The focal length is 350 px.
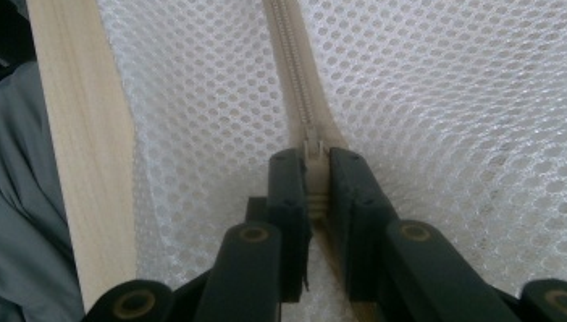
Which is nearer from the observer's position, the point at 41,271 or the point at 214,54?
the point at 214,54

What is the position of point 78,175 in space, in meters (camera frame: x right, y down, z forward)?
(-0.081, 0.006, 0.137)

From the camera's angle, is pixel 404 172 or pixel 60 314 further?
pixel 60 314

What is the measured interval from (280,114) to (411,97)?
0.037 meters

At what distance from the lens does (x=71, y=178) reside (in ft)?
0.452

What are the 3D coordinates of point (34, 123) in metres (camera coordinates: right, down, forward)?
(-0.145, -0.022, 0.203)

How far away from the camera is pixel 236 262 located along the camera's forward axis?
2.33 inches

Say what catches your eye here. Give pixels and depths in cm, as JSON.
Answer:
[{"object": "cream zipper tape", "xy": [288, 42], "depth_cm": 10.0}, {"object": "zipper slider", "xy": [312, 149], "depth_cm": 9.3}]

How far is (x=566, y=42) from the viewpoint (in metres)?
0.116

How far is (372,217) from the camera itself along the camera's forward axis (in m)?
0.070

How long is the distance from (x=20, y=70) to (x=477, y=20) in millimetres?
253

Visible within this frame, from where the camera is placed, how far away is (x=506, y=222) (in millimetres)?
88

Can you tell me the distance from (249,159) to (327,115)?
0.98 inches

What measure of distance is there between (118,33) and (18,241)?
153 millimetres

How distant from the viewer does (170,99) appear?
0.327 feet

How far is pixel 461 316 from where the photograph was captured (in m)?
0.049

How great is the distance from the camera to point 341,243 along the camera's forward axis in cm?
7.8
